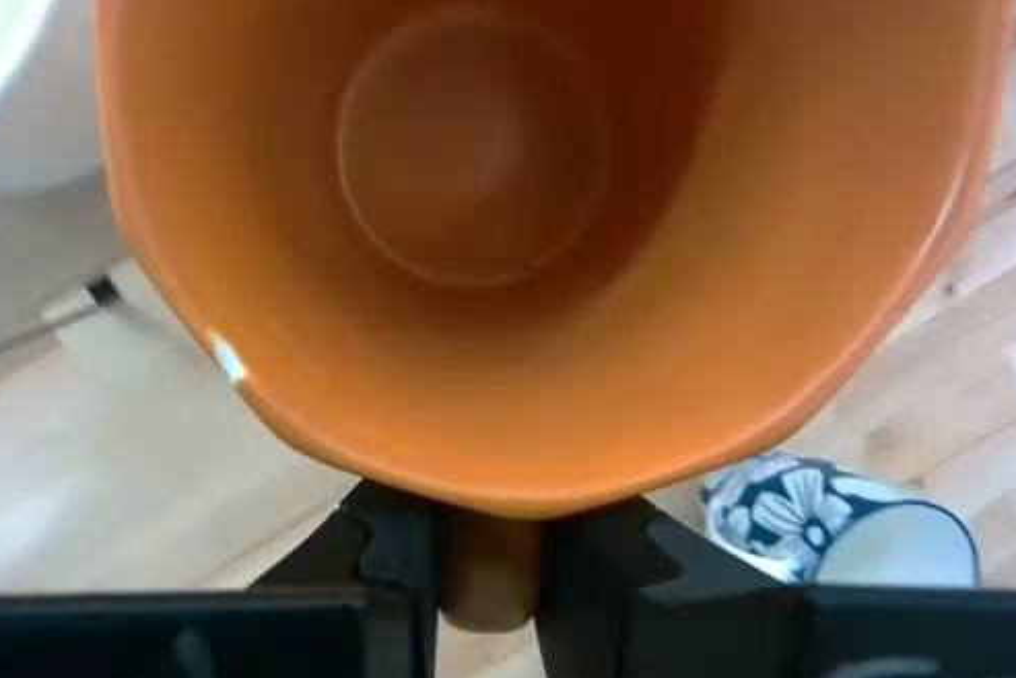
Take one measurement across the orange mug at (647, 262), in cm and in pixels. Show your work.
Physical span ≈ 8.3 cm
Opposite edges: (141, 262), (942, 262)
Span in the image = 942 − 141 = 801 px
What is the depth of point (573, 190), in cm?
15.1
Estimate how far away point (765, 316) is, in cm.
8.3
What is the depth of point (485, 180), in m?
0.152
